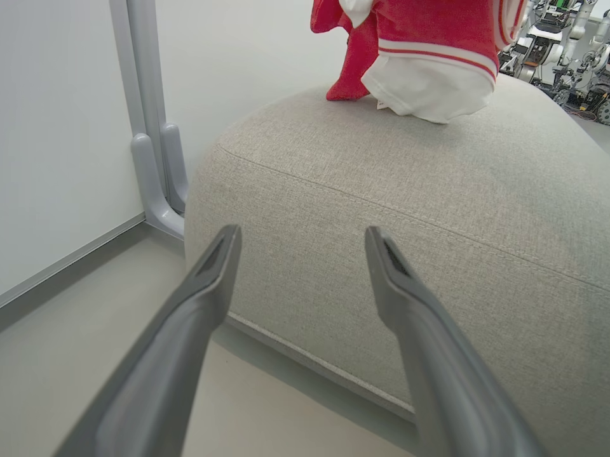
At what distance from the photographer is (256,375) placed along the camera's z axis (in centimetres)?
42.4

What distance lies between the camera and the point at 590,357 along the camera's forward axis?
0.243 m

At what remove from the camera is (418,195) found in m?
0.299

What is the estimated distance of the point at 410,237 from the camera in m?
0.282

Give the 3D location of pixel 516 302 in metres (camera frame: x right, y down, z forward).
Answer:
(0.176, 0.061, 0.257)

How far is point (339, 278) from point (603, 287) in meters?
0.216

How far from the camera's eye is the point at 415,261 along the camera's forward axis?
278 millimetres

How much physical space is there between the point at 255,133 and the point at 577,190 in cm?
34.1

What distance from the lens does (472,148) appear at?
359mm

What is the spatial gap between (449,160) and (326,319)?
213mm

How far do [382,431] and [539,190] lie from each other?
0.334m

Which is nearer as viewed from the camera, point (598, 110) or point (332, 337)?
point (332, 337)

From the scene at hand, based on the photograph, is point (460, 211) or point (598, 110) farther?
point (598, 110)

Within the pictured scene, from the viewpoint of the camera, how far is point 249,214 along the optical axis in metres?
0.325

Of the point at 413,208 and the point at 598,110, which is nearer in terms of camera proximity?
the point at 413,208

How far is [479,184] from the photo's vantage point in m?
0.310

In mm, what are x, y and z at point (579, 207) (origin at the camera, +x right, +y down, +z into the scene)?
(259, -20, 292)
